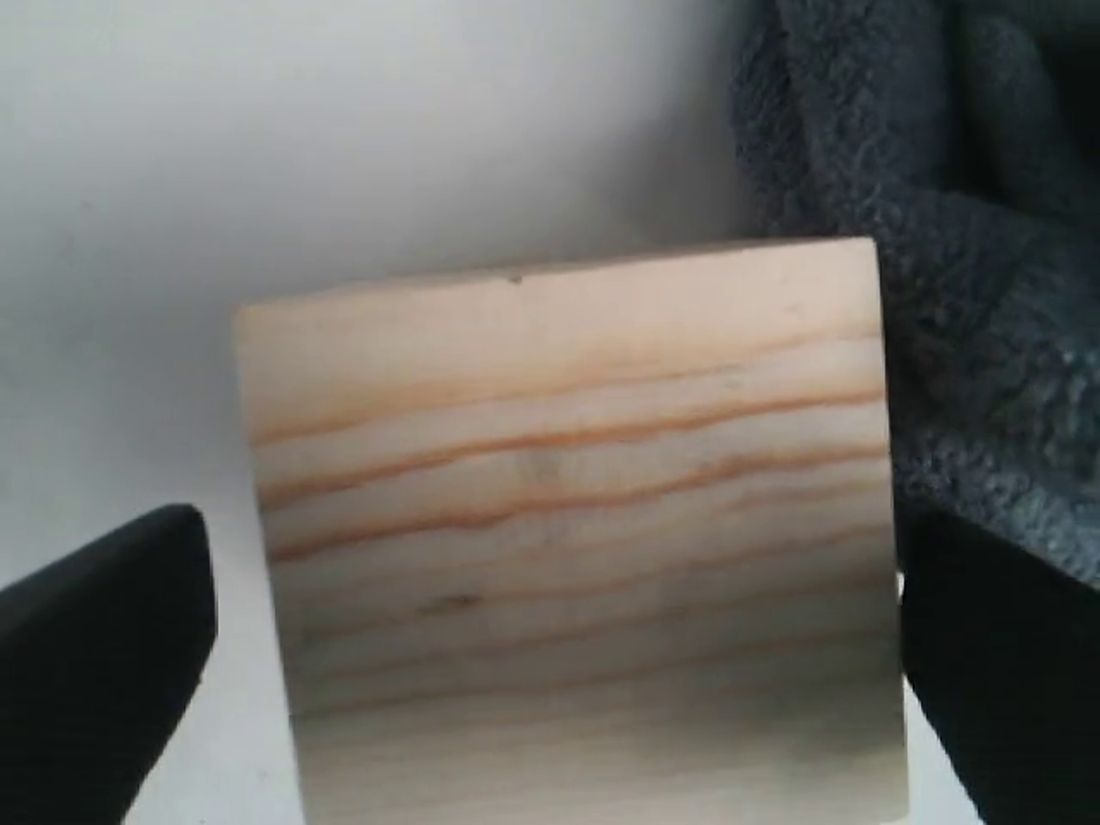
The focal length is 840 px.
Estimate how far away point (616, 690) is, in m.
0.107
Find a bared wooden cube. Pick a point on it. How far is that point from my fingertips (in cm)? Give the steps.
Where the fingertips would meet: at (559, 615), depth ≈ 12.0 cm
Bared wooden cube: at (566, 518), depth ≈ 10.4 cm
Ahead = object depth - fingertip depth = 10.4 - 12.0 = -1.6 cm
Right of the fingertips ≈ 0.1 cm
Down from the fingertips ≈ -1.6 cm
Straight-line distance = √(ahead² + right² + down²) = √((-1.6)² + 0.1² + (-1.6)²) = 2.3 cm
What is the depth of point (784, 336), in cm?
10.3
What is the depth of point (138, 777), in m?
0.103
